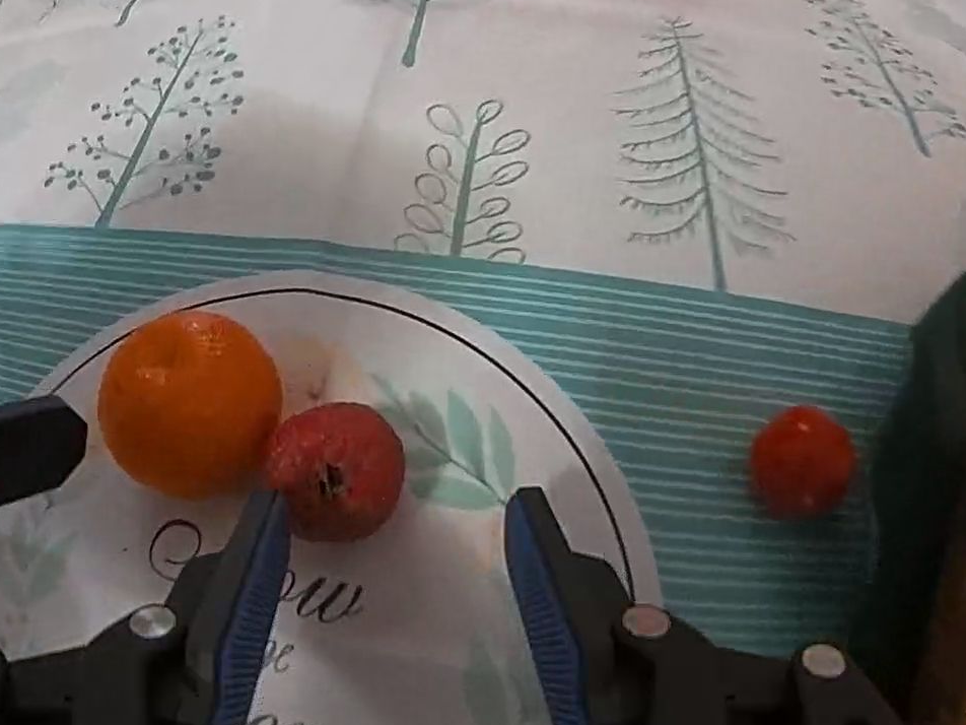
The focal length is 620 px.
1. After img = np.flipud(img), which side of the red fruit at (334, 471) is the small tomato at (801, 461) on, right or left?
Right
2. After a 180-degree roll of the camera about its lens axis, is the small tomato at (801, 461) pictured to the left or right of the red fruit at (334, 471)?
Left
3. To move the mandarin at (189, 402) to the centre of the picture, should it be slid right or left?
Right
